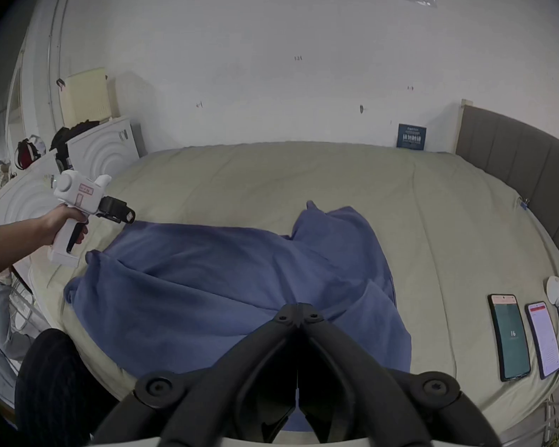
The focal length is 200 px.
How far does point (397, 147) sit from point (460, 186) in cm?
58.8

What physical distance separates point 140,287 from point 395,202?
563mm

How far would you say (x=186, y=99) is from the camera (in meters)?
1.07

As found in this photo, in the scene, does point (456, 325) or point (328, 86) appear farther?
point (328, 86)

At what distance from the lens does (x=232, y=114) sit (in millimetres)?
1087

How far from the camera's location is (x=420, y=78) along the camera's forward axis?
0.70 meters

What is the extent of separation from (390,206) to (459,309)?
0.29 metres

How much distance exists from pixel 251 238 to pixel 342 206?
0.23 metres

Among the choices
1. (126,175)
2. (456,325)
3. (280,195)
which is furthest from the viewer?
(126,175)

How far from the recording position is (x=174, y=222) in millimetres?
463

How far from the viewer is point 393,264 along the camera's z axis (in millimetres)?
302

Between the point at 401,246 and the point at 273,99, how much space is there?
1025mm

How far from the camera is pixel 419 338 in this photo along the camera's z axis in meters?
0.20

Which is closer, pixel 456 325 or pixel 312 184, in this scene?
pixel 456 325

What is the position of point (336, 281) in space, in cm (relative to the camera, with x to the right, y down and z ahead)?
(8.0, 8.3, 26.8)

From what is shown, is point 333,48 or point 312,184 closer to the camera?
point 312,184

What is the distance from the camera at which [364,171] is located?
600mm

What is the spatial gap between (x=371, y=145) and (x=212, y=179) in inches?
31.78

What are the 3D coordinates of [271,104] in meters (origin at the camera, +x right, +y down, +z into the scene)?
(-0.055, -0.670, 1.006)

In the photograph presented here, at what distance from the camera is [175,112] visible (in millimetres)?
1146

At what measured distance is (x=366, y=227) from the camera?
35.3 centimetres

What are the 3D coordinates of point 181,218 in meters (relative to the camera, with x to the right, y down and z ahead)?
(-0.249, -0.012, 0.473)

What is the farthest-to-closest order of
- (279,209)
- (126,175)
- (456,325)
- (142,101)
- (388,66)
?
(142,101), (126,175), (388,66), (279,209), (456,325)
